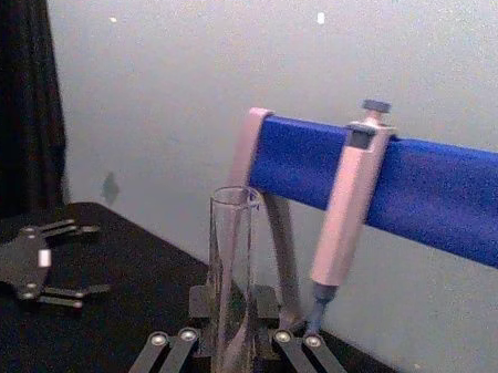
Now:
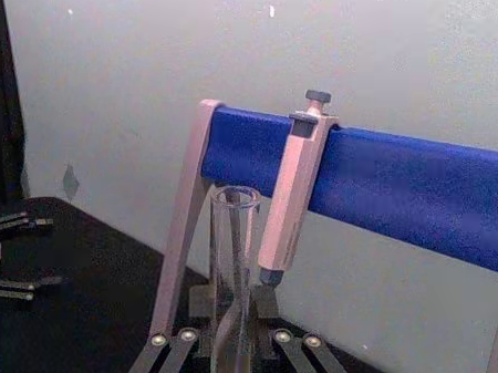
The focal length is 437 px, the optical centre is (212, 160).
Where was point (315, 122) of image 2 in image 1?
[374, 133]
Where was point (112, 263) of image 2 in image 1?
[153, 270]
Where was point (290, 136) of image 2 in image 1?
[347, 147]
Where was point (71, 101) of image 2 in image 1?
[112, 108]
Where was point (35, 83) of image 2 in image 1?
[78, 90]
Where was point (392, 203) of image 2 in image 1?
[457, 218]
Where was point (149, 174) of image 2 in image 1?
[190, 181]
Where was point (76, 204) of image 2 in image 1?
[117, 210]
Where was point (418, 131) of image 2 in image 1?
[479, 141]
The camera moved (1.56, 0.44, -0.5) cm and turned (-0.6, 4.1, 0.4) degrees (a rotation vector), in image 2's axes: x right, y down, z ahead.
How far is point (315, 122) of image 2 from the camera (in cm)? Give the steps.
In image 1: (374, 133)
Lens distortion: small
Without the rotation = (374, 133) rotated by (0.6, -4.1, -0.4) degrees = (339, 128)
Shift in x = 339 - 315 = 24 px
Pixels from centre = 339 - 212 = 127 px
Depth = (focal length * move right - pixels from centre * move ahead) / shift = (437 * 1.56 - 127 * (-0.5)) / 24 = (681.72 - (-63.5)) / 24 = 745.22 / 24 = 31.1 cm
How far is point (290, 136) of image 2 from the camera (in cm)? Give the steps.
In image 1: (347, 147)
Lens distortion: small
Without the rotation = (347, 147) rotated by (0.6, -4.1, -0.4) degrees = (313, 142)
Shift in x = 313 - 290 = 23 px
Pixels from centre = 313 - 212 = 101 px
Depth = (focal length * move right - pixels from centre * move ahead) / shift = (437 * 1.56 - 101 * (-0.5)) / 23 = (681.72 - (-50.5)) / 23 = 732.22 / 23 = 31.8 cm
